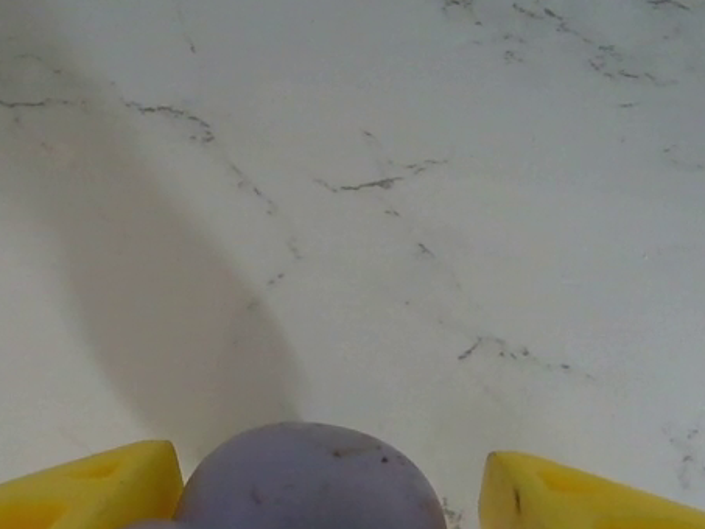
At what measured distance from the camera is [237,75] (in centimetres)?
12.6

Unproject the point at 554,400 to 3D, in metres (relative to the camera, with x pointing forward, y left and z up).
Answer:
(0.127, -0.042, -0.028)

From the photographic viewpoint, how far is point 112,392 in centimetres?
11.3

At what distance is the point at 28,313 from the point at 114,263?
1.8cm

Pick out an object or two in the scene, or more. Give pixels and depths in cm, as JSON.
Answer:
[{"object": "marble table", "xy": [456, 154], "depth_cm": 13.1}, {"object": "purple figurine", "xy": [301, 518], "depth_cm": 6.9}]

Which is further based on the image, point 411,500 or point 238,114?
point 238,114

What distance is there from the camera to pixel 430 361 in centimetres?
12.4

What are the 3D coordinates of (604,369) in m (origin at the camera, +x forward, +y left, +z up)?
(0.130, -0.053, -0.022)

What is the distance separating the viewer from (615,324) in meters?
0.132

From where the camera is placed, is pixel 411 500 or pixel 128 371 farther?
pixel 128 371

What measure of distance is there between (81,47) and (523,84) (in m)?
0.093

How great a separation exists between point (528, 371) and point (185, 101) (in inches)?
3.51

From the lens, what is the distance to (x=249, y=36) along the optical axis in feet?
0.418

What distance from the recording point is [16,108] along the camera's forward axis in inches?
4.63

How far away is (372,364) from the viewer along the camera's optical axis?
12.2cm

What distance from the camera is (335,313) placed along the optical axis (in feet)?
0.400

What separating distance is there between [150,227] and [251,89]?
0.035 m

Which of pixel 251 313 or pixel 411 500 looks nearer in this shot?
pixel 411 500
